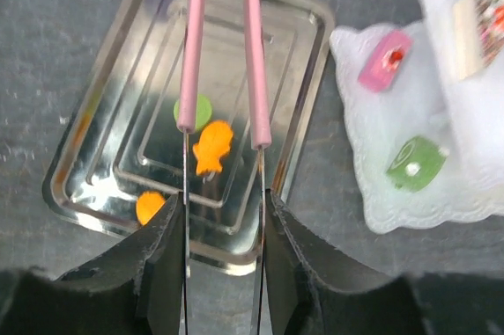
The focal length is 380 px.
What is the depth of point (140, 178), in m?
0.426
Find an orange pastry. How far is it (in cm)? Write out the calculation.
Position in the image: (211, 149)
Edges: (200, 175), (223, 121)
Apparent span = √((223 − 200)² + (175 − 121)²) = 59 px
Physical span ≈ 6.6 cm
Depth = focal length × physical span ÷ apparent span = 380 × 6.6 ÷ 59 = 42.5 cm
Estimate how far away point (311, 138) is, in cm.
44.8
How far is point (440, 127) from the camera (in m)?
0.451
